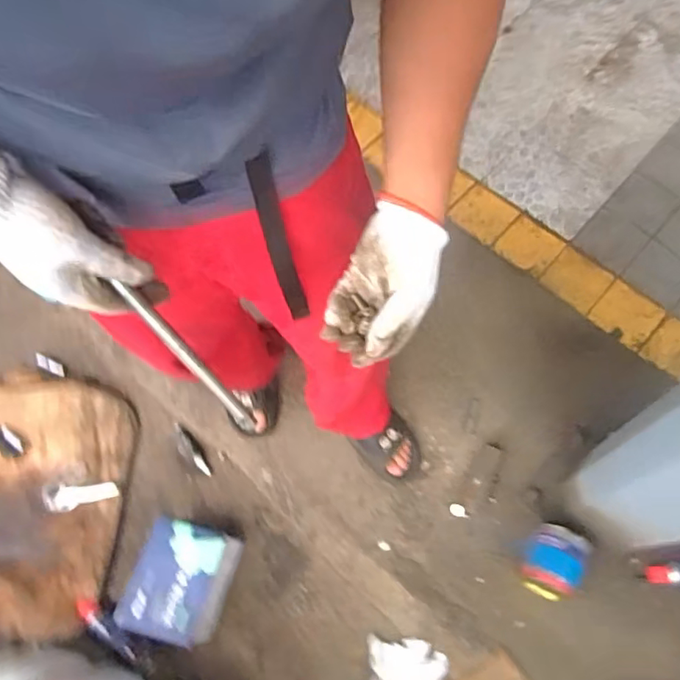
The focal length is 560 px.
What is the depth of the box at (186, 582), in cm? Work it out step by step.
Endpoints: (198, 522), (156, 642)
Actual span: about 25.9 cm
Span in pixels = sqrt((198 - 156)^2 + (642 - 522)^2) = 127 px
Depth = focal length * actual span / span in pixels = 560 * 25.9 / 127 = 114.2 cm
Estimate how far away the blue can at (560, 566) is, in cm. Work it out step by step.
Endpoints: (570, 529), (538, 594)
Actual span: about 14.4 cm
Span in pixels = sqrt((570 - 538)^2 + (594 - 529)^2) = 72 px
Depth = focal length * actual span / span in pixels = 560 * 14.4 / 72 = 112.0 cm
